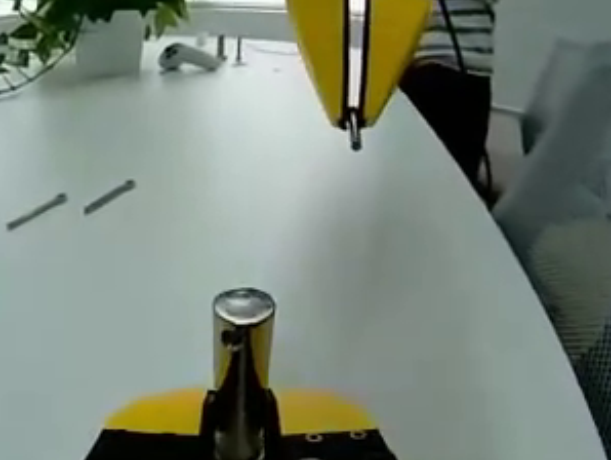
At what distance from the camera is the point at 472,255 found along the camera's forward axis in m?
0.256

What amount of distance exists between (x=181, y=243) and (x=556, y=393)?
20.5 centimetres

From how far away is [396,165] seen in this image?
39.4cm

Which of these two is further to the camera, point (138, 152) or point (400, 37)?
point (138, 152)

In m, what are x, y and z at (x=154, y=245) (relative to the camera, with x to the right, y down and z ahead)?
(-0.082, 0.009, 0.228)

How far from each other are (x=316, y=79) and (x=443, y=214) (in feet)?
0.655

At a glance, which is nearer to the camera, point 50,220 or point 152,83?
point 50,220

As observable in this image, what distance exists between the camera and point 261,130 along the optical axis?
1.488 ft

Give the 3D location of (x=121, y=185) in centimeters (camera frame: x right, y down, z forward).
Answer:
(-13.1, -3.1, 28.9)

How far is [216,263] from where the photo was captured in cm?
22.0

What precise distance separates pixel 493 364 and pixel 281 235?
0.140 meters

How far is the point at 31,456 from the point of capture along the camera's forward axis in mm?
104

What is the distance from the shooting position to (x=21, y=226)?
8.81 inches

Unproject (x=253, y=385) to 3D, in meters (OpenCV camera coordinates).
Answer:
(-0.012, 0.038, 0.102)

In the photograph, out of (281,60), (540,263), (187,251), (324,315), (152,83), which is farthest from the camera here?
(281,60)

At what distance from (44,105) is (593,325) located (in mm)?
642

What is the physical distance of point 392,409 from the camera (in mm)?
148

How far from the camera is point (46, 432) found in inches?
4.50

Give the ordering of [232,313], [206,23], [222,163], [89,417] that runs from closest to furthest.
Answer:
[232,313]
[89,417]
[222,163]
[206,23]

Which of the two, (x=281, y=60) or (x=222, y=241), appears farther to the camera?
(x=281, y=60)

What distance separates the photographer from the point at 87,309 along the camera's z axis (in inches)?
6.81

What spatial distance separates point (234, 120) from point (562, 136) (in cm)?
34.6

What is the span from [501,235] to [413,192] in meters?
0.081
